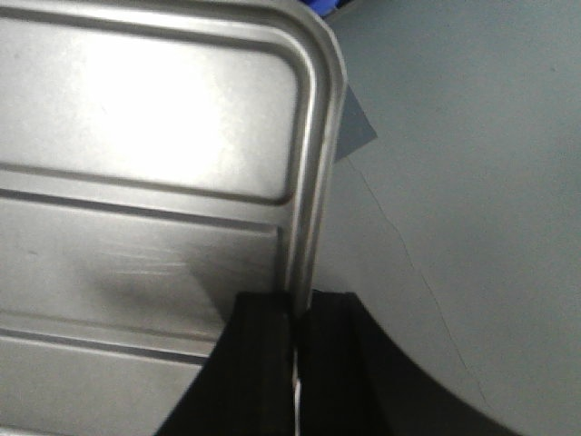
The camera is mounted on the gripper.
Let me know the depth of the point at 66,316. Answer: 0.129m.
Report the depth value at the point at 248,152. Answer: 0.109m.
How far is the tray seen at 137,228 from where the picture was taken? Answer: 0.117m.
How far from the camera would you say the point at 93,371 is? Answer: 0.135m.
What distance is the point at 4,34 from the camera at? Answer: 0.103m.
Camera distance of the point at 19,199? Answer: 0.117m.
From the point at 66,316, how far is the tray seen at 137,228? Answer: 0.037m.
